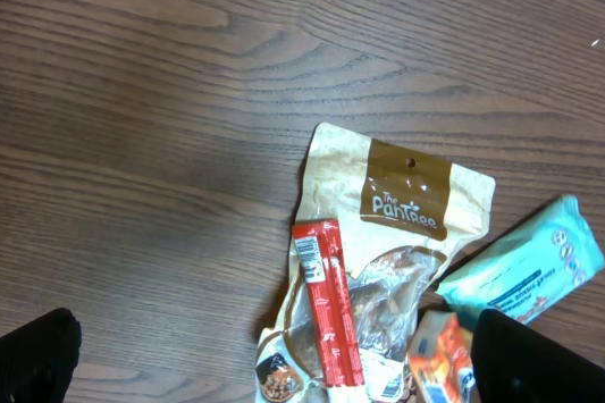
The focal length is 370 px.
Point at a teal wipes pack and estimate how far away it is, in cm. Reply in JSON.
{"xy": [545, 259], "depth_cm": 29.4}
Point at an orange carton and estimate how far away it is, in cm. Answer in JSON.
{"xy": [439, 355], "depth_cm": 29.6}
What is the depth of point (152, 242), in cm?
27.5
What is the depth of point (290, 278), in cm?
27.6
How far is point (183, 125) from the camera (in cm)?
25.8
